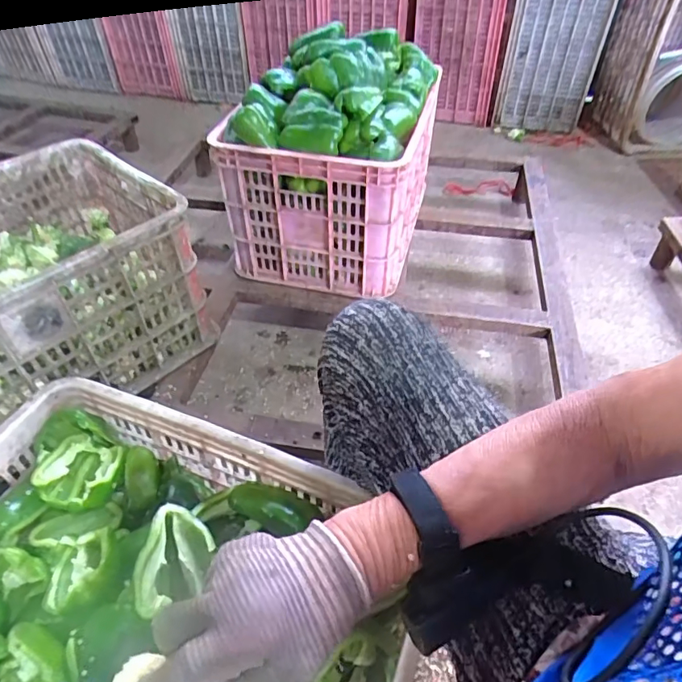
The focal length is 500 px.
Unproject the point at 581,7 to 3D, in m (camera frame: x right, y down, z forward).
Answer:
(0.800, -1.109, 1.670)

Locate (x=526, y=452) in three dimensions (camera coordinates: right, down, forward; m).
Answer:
(0.124, 0.074, 0.334)

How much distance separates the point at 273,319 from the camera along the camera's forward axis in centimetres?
109.1

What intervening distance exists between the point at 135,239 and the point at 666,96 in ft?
6.192

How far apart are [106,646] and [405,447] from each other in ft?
1.150

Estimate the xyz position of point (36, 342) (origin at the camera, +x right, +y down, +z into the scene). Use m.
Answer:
(-0.403, 0.002, 0.664)

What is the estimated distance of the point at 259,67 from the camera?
1.700 metres

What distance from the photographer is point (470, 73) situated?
1.828m

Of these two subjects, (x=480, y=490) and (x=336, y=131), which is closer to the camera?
(x=480, y=490)

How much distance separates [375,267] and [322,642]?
72.6cm

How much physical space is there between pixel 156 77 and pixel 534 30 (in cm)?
135.4

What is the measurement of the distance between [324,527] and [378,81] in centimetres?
77.2

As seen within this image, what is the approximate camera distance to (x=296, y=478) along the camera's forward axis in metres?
0.558

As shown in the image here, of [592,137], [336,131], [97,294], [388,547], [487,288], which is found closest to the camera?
[388,547]

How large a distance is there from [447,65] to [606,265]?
908 millimetres

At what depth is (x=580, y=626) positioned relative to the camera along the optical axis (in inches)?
12.69

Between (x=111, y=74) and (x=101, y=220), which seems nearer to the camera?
(x=101, y=220)

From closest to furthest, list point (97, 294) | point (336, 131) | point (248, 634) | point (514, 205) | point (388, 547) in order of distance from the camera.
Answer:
1. point (248, 634)
2. point (388, 547)
3. point (97, 294)
4. point (336, 131)
5. point (514, 205)

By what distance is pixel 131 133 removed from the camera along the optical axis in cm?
156.1

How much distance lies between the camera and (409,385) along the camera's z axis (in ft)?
1.332

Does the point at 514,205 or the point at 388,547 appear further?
the point at 514,205

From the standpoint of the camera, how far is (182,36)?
1.665 meters

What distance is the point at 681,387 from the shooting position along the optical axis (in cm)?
29.0
